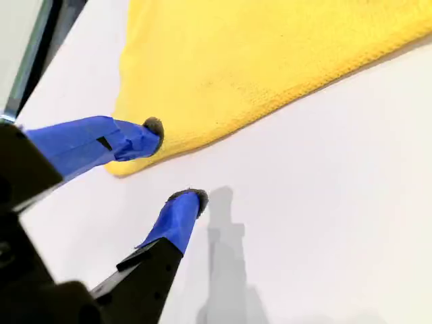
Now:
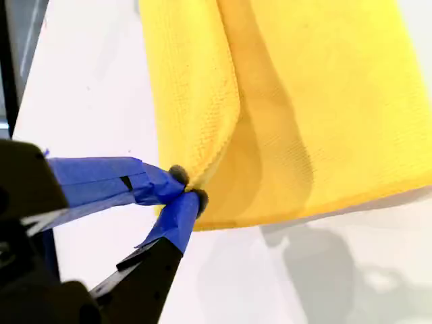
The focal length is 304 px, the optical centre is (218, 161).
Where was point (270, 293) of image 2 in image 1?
[65, 261]
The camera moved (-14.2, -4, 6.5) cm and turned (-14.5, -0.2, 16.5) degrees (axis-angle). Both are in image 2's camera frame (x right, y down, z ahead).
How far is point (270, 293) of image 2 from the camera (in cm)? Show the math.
In image 1: (65, 261)
Lens distortion: small
With the camera's turn undone = (65, 261) rotated by (14.5, 0.2, -16.5) degrees = (98, 218)
Disparity in x = 98 - 270 = -172 px
Pixels from centre = 98 - 218 = -120 px
Depth = (focal length * move right - pixels from centre * move ahead) / disparity = (304 * (-14.2) - (-120) * 6.5) / (-172) = (-4316.8 - (-780)) / (-172) = -3536.8 / (-172) = 20.6 cm
